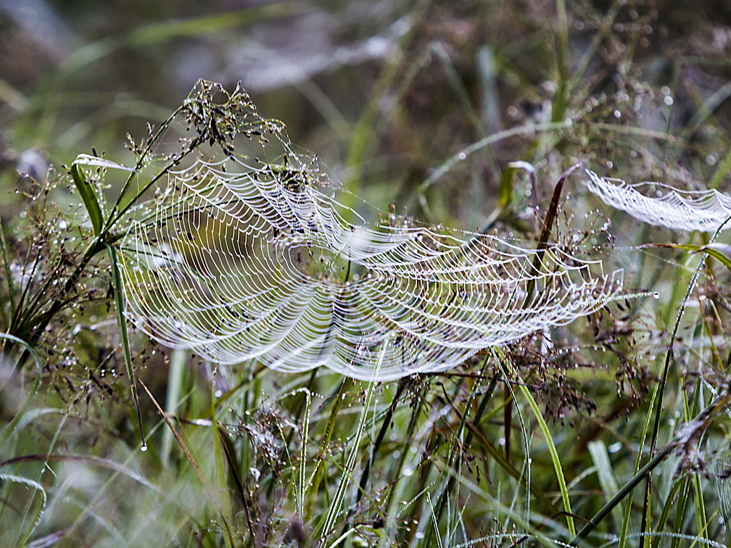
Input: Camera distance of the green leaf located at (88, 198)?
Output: 59.1 cm.
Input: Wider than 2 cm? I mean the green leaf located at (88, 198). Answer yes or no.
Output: No.
